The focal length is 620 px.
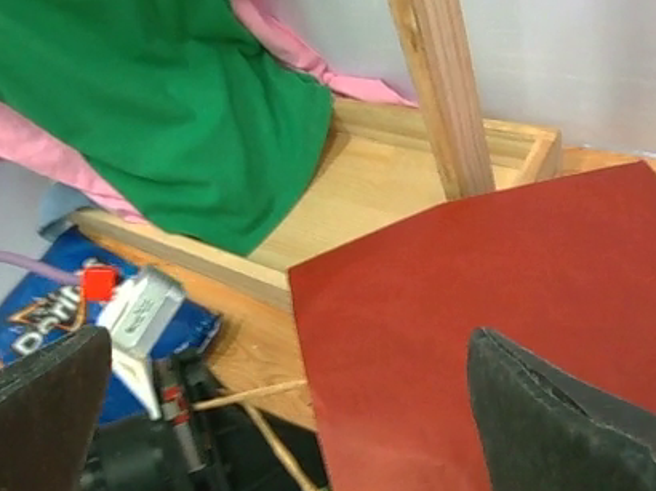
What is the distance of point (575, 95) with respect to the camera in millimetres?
564

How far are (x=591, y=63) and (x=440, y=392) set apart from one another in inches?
13.71

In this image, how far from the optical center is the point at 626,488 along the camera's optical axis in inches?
2.90

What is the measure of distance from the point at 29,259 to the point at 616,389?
0.651m

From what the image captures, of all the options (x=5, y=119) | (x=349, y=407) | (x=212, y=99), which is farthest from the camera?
(x=212, y=99)

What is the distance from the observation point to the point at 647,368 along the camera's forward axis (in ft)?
1.039

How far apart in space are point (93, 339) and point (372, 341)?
23.1 centimetres

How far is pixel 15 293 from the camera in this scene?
715 mm

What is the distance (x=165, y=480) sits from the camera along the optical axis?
1.070ft

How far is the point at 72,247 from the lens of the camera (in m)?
0.724

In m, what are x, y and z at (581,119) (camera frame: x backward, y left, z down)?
(-0.581, -0.234, -0.116)

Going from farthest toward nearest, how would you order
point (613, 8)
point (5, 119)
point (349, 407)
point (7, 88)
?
point (5, 119)
point (7, 88)
point (613, 8)
point (349, 407)

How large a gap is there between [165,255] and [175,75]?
0.622 feet

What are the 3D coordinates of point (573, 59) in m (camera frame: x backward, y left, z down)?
(-0.535, -0.208, -0.157)

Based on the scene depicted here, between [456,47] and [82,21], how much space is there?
35.5cm

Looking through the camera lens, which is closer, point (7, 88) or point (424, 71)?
point (424, 71)

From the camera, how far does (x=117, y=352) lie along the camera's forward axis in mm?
310

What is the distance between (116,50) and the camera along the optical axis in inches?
23.43

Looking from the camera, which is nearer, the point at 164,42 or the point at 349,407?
the point at 349,407

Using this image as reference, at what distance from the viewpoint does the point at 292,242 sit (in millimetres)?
652

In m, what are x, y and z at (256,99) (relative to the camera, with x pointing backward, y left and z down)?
(-0.676, 0.077, -0.157)

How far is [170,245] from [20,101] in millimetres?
194
